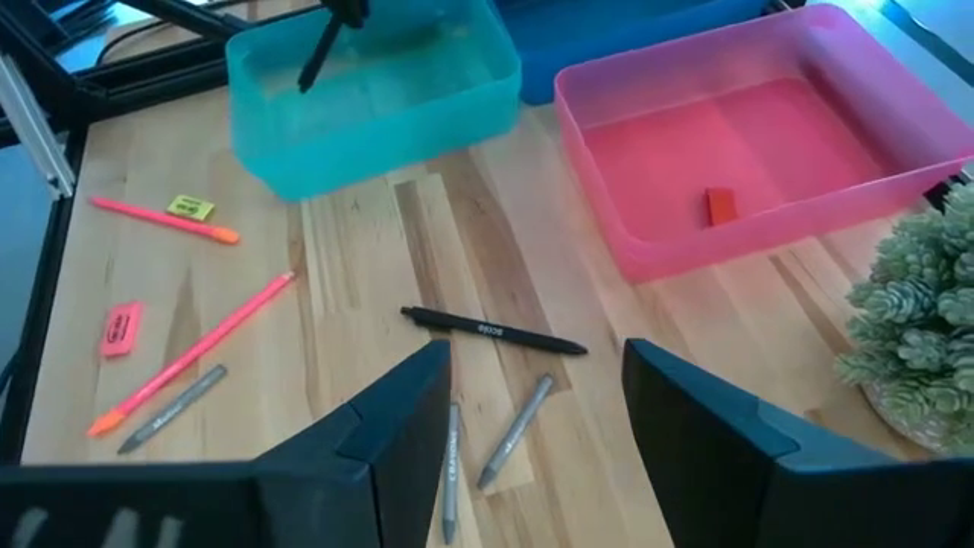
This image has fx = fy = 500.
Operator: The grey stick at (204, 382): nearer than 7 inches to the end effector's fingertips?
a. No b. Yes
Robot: a
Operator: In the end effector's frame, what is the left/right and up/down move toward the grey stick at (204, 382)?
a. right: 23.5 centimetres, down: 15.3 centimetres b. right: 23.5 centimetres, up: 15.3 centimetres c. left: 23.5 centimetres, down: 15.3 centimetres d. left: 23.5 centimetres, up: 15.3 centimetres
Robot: c
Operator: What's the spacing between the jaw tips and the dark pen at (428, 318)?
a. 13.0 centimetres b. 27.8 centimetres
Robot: b
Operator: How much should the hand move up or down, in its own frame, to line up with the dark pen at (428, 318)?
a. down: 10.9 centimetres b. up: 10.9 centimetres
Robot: a
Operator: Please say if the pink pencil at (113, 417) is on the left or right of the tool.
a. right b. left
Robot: b
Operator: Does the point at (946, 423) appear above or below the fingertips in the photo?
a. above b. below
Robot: b
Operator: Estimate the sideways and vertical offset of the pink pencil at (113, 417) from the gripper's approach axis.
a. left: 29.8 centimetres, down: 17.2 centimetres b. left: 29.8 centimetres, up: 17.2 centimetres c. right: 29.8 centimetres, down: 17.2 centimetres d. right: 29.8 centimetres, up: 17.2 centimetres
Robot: a
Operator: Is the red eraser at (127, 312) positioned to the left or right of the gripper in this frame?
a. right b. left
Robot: b
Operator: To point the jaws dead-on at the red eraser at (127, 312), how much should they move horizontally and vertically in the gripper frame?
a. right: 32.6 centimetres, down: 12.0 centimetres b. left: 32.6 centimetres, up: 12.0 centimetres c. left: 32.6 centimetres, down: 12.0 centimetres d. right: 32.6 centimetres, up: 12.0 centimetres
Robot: c
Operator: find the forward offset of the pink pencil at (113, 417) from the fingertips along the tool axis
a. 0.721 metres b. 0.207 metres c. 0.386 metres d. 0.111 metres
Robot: b
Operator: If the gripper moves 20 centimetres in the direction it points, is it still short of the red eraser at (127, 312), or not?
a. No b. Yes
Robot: b
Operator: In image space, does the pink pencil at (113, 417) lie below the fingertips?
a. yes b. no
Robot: a
